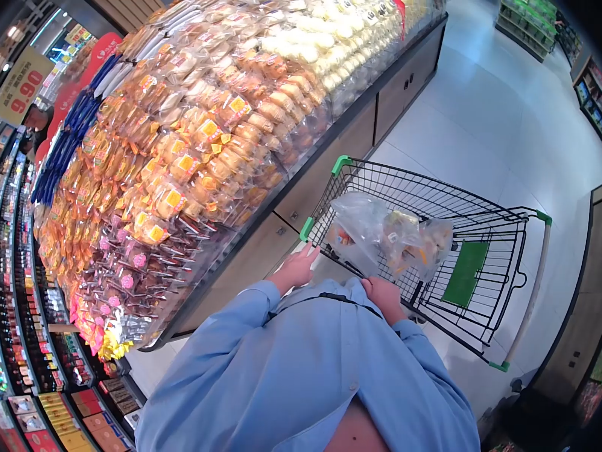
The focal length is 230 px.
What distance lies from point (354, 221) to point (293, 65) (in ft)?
1.920

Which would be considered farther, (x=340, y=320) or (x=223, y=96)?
(x=223, y=96)

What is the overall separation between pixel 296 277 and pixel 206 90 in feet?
2.072

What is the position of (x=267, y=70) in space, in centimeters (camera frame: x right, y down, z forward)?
(-9.1, -47.3, 58.1)

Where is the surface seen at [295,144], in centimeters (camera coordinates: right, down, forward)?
(-1.6, -30.9, 84.5)

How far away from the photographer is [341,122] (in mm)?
948

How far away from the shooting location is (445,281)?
2.762 feet

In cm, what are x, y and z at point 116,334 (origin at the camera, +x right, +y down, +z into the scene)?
(-69.7, 41.1, 59.9)

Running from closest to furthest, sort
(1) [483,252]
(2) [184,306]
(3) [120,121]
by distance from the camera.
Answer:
(3) [120,121] → (1) [483,252] → (2) [184,306]

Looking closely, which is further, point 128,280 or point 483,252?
point 483,252

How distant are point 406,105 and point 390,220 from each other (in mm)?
1121

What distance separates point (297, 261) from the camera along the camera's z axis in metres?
0.671

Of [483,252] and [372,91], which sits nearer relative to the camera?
[483,252]

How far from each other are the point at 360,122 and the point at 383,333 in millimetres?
1056

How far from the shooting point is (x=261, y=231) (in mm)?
1002

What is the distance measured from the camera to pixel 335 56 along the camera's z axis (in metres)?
0.630

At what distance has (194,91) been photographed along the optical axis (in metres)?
0.590

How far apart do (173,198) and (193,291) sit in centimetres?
51.8

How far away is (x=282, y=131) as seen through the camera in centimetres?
67.5

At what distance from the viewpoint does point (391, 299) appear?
0.607 metres

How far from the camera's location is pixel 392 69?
98.7 centimetres

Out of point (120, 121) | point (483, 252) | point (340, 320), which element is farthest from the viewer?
point (483, 252)

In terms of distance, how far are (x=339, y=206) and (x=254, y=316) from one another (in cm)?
49.8
